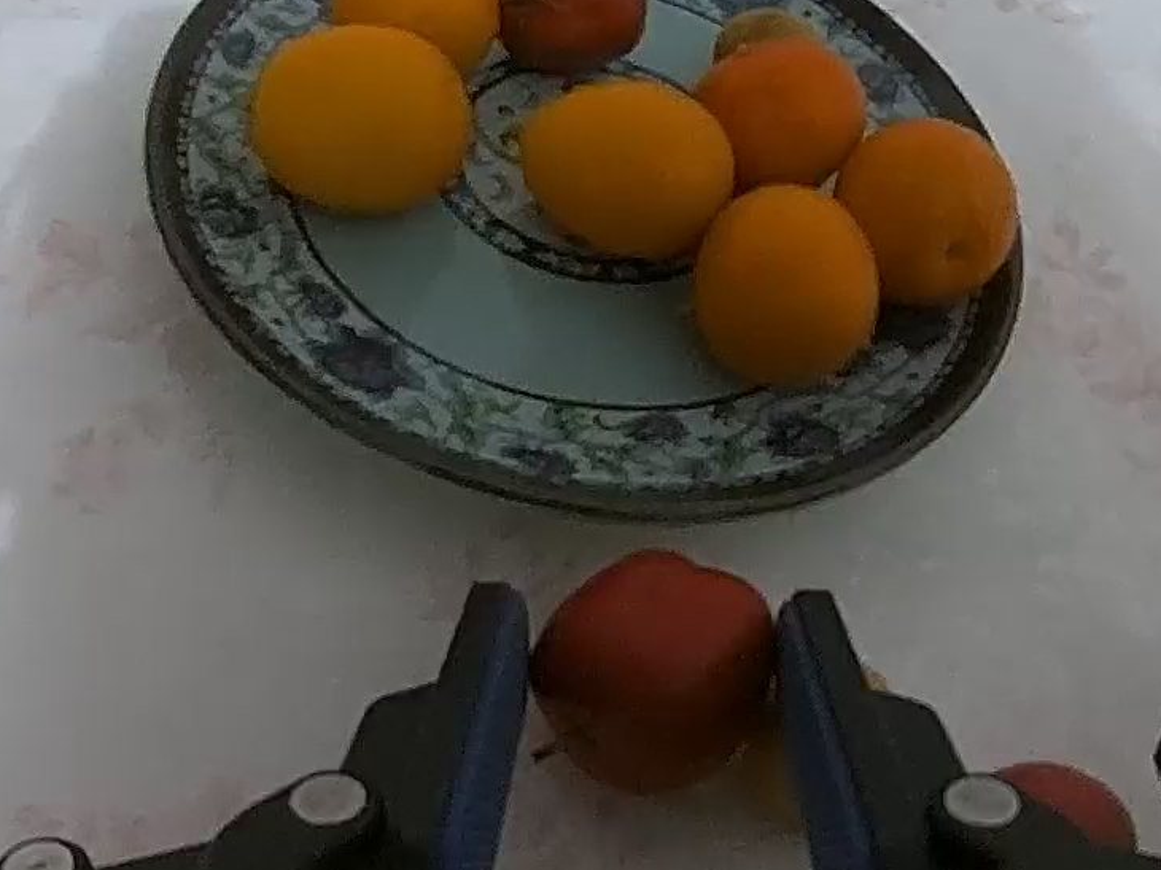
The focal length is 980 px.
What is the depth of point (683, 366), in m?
0.17
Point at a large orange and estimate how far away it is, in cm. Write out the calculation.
Location: (783, 279)
Edges: (785, 185), (785, 385)
Size in the image = 385 - 185 = 200 px
Physical size: about 3.3 cm
Distance = focal length * physical size / size in the image = 980 * 3.3 / 200 = 16.2 cm
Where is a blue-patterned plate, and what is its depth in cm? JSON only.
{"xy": [501, 358], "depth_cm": 16.1}
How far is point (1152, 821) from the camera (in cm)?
14.2
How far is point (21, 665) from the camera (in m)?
0.12
